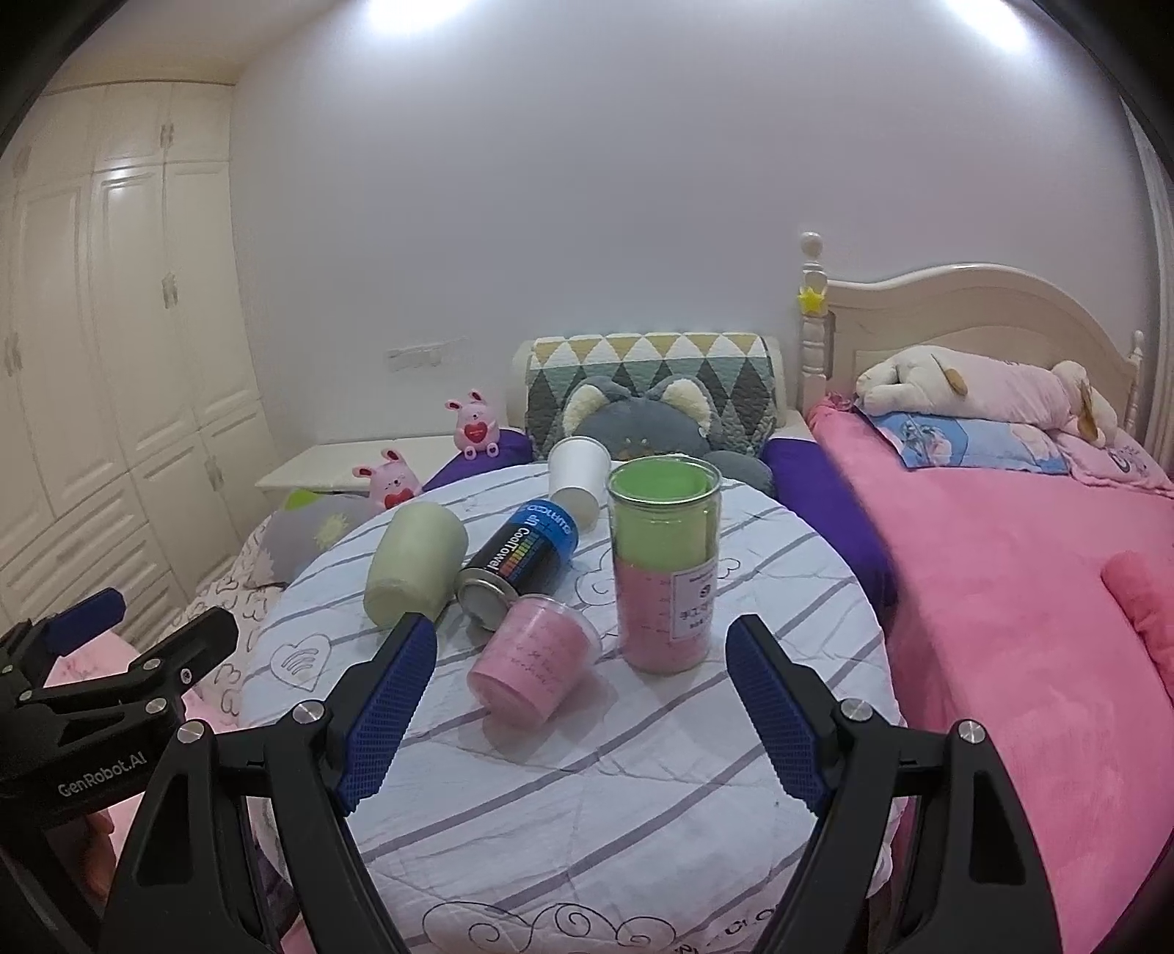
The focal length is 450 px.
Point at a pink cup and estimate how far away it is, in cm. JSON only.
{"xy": [533, 661], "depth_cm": 24.7}
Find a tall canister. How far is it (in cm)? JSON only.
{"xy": [665, 566], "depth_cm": 24.7}
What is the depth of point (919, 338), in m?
0.987
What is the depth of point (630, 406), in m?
1.035
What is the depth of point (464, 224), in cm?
118.0
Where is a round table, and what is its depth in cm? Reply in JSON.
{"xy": [661, 808], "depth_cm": 19.6}
